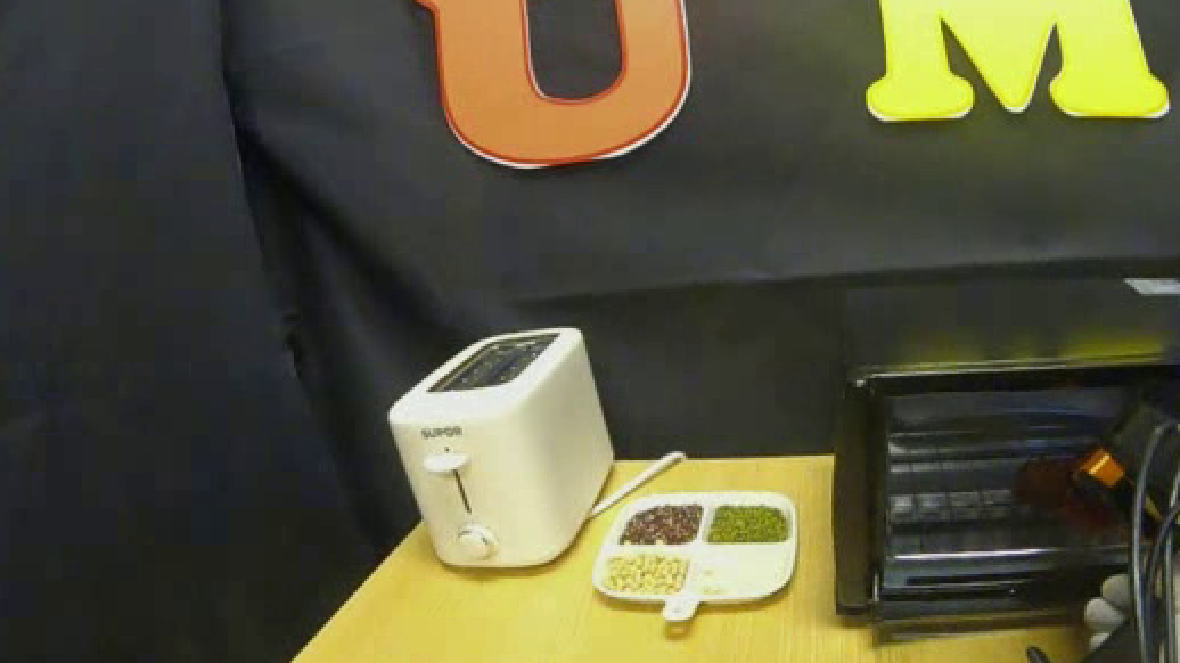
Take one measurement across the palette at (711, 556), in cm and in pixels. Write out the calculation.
True size ≈ 15.0 cm
Endpoints: (594, 561), (795, 553)
Size in the image = sqrt((795 - 594)^2 + (561 - 553)^2) = 201 px
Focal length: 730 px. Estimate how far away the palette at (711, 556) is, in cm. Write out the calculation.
Depth = focal length * true size / size in the image = 730 * 15.0 / 201 = 54.5 cm
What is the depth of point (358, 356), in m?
0.770
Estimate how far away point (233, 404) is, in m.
0.668
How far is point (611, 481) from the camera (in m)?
0.686
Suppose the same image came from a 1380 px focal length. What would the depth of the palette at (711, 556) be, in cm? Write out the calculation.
Depth = focal length * true size / size in the image = 1380 * 15.0 / 201 = 103.0 cm
